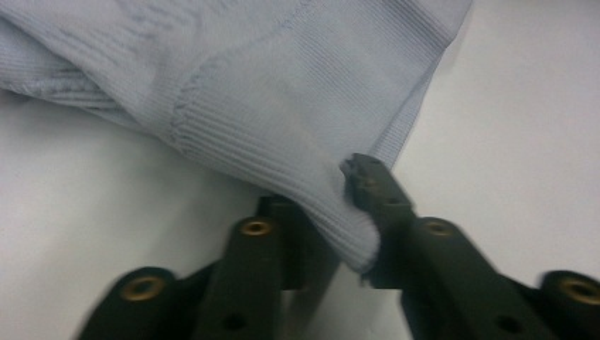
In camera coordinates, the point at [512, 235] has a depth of 5 inches.
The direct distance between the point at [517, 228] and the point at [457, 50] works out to 3 inches.
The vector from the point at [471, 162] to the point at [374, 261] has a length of 3 inches.
